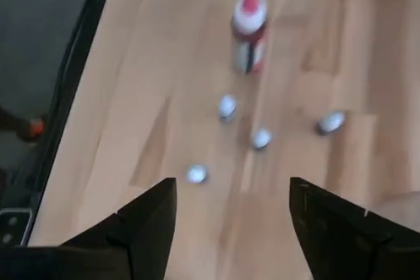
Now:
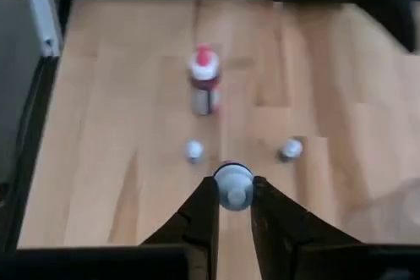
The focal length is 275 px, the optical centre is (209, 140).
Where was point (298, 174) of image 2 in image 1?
[334, 151]
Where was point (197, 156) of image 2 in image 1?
[228, 115]
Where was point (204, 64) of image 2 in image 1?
[250, 12]
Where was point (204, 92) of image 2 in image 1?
[247, 46]
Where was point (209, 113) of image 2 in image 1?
[248, 72]
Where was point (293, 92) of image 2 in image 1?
[347, 61]
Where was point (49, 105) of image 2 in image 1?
[92, 43]
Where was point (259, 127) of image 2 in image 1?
[301, 94]
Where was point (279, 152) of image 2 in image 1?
[317, 124]
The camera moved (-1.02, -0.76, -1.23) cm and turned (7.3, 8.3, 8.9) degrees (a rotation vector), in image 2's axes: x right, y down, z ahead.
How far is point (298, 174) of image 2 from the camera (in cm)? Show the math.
Same point in image 1: (334, 151)
Lens distortion: small
Without the rotation = (334, 151) rotated by (-7.3, -8.3, -8.9) degrees = (292, 169)
Shift in x = 292 - 298 = -6 px, too small to triangulate
Depth ≈ 32.6 cm
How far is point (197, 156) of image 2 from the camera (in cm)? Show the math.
Same point in image 1: (228, 115)
Lens distortion: small
Without the rotation = (228, 115) rotated by (-7.3, -8.3, -8.9) degrees = (187, 150)
Shift in x = 187 - 197 = -10 px
Pixels from centre = 187 - 209 = -22 px
Depth = (focal length * move right - pixels from centre * move ahead) / shift = (275 * (-1.02) - (-22) * (-1.23)) / (-10) = (-280.5 - 27.06) / (-10) = -307.56 / (-10) = 30.8 cm
